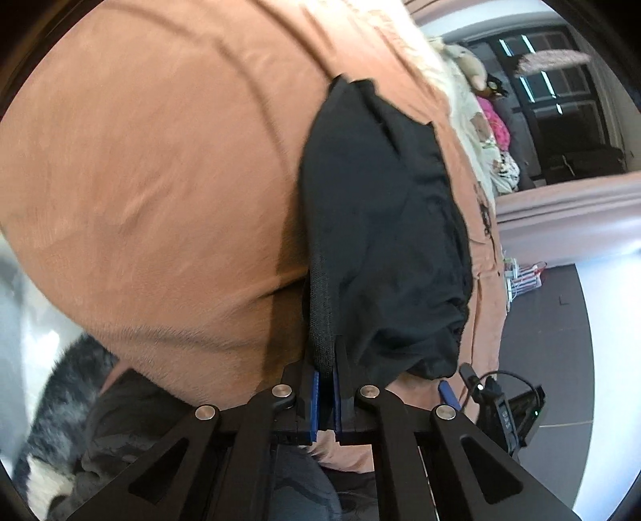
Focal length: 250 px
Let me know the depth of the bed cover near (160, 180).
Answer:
10.2 cm
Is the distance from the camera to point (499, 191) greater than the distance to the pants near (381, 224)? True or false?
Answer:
true
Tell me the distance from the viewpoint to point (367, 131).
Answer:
20.7 cm
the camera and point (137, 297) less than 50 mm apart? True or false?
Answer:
false
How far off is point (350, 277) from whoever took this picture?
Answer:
15.7 cm
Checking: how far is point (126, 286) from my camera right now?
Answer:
8.5 cm
